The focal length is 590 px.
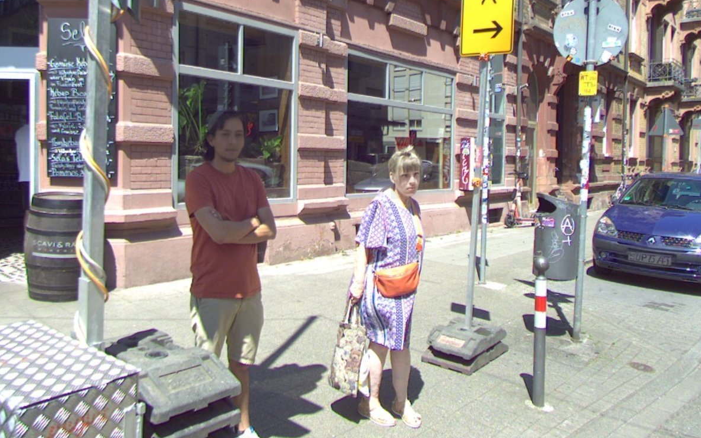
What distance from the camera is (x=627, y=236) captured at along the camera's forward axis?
27.0 ft

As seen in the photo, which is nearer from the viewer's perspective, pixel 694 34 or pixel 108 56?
pixel 108 56

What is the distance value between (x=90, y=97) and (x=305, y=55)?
3.24 meters

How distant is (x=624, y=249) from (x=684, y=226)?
2.32 ft

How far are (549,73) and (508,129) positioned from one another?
2788mm

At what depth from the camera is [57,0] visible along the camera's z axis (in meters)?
1.83

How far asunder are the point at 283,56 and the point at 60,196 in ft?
20.2

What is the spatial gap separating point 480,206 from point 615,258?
4554 mm

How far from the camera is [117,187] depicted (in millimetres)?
5963

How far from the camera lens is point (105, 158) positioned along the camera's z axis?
5864 mm

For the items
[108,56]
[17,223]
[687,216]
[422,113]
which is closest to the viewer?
[17,223]

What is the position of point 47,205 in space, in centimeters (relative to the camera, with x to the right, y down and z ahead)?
(-103, -4, 192)

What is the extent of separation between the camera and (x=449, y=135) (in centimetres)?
1180

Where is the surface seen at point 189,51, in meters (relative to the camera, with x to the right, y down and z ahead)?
(-3.61, -3.61, 12.71)

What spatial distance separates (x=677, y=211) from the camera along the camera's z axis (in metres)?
7.94

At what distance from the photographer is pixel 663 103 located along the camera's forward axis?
81.3 feet

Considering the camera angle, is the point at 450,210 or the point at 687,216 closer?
the point at 687,216

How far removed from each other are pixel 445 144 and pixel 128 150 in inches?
287

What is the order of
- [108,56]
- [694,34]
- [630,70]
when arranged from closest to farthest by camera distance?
[108,56] → [630,70] → [694,34]

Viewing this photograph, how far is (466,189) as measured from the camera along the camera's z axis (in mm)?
11922

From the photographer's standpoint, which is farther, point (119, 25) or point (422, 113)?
point (422, 113)

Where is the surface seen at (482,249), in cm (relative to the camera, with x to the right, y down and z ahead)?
(206, 46, 968)

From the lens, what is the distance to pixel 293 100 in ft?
25.9
